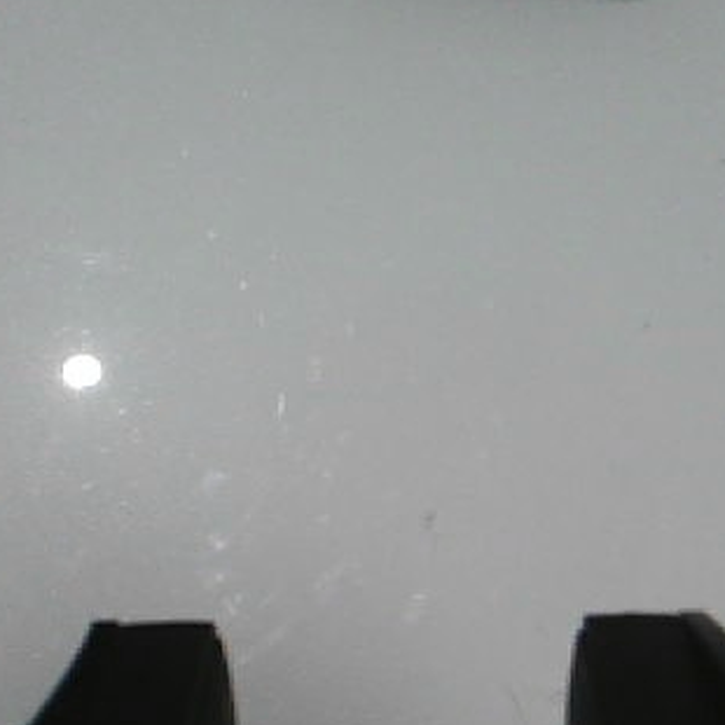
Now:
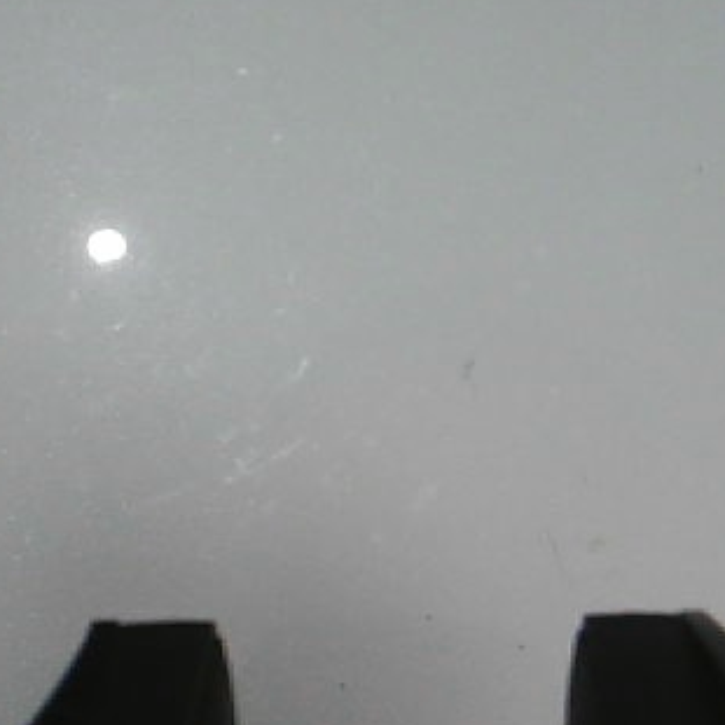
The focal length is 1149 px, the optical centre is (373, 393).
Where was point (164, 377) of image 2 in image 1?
[141, 525]
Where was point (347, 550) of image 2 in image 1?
[324, 696]
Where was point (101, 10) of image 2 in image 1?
[81, 169]
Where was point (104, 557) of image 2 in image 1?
hidden
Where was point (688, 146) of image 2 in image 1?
[651, 280]
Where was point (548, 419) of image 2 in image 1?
[523, 555]
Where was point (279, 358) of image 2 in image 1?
[254, 502]
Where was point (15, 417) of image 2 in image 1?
out of view
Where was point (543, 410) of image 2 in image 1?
[518, 546]
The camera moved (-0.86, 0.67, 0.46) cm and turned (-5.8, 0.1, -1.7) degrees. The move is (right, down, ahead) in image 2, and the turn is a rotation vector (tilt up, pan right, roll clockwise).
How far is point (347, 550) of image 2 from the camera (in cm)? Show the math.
Same point in image 1: (324, 696)
Lens distortion: small
With the camera's turn undone = (324, 696) rotated by (5.8, -0.1, 1.7) degrees = (316, 573)
Parallax in x = 316 - 347 = -31 px
Pixels from centre = 316 - 373 = -57 px
Depth = (focal length * move right - pixels from centre * move ahead) / parallax = (1149 * (-0.86) - (-57) * 0.46) / (-31) = (-988.14 - (-26.22)) / (-31) = -961.92 / (-31) = 31.0 cm
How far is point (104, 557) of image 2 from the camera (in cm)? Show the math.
Same point in image 1: hidden, so can't triangulate
Depth: about 30.3 cm
